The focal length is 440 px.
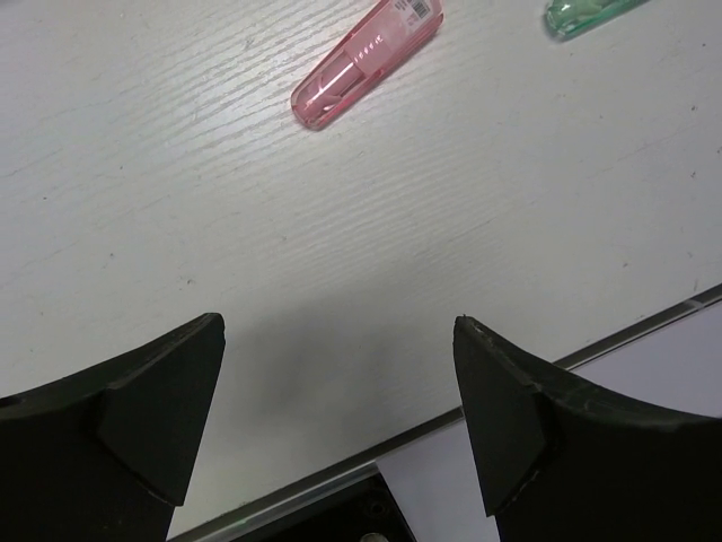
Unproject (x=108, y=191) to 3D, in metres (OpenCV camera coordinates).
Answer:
(-0.124, -0.043, 0.224)

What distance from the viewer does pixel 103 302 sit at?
235 mm

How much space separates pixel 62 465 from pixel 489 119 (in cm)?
22.7

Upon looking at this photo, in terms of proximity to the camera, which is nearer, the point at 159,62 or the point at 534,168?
the point at 159,62

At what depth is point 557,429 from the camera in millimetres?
73

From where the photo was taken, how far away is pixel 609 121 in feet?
0.766

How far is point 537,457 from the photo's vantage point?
0.265 ft

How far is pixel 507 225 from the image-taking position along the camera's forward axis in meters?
0.241

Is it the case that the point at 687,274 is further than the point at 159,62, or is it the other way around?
the point at 687,274

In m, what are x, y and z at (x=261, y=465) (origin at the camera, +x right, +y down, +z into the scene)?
(-0.054, 0.112, 0.260)

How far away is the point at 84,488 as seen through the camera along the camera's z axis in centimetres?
7.4

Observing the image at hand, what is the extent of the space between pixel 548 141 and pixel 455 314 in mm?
105

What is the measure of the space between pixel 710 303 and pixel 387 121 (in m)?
0.218

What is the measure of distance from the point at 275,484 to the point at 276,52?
0.786 feet

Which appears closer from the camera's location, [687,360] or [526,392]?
[526,392]

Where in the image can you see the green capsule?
(587, 11)

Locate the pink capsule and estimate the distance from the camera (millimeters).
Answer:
(367, 62), 210 millimeters

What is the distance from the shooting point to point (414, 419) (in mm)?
261

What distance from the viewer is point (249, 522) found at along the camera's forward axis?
0.267m
